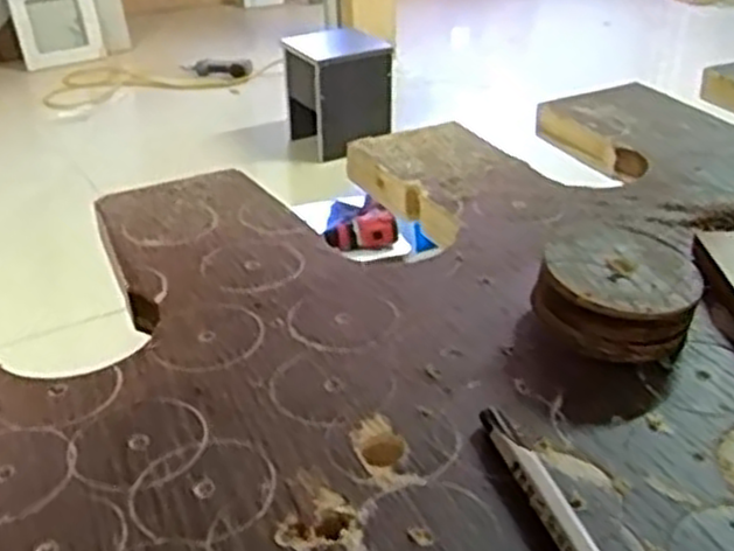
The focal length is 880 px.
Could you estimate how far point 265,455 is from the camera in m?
0.223

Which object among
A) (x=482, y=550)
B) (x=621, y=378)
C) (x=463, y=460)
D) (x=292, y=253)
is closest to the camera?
(x=482, y=550)

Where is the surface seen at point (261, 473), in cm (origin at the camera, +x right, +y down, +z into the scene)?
(-2.6, 4.9, 21.7)

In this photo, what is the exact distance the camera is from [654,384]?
0.794ft

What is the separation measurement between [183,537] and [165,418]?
0.145 ft

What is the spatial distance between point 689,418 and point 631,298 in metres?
0.037

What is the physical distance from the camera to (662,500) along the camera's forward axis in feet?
0.671

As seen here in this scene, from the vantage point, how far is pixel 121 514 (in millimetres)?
209

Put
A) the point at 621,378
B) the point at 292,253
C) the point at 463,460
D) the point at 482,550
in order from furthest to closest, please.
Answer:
the point at 292,253 → the point at 621,378 → the point at 463,460 → the point at 482,550

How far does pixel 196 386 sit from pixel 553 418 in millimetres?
99

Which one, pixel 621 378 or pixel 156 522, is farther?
pixel 621 378

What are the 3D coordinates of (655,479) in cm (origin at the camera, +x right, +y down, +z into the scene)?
(7.0, 5.0, 21.0)

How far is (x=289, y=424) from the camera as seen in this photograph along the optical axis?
23.5cm

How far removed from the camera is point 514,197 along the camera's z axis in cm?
34.5

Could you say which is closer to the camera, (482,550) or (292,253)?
(482,550)

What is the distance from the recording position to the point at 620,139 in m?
0.393

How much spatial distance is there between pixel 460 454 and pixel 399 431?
1.8cm

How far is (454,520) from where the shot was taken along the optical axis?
20.2 centimetres

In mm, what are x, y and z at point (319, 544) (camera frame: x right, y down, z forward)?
(-11, 60, 198)

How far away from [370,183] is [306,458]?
18.5 centimetres

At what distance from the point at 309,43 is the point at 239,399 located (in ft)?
9.058

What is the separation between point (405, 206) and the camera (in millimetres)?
367

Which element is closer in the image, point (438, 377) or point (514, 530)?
point (514, 530)
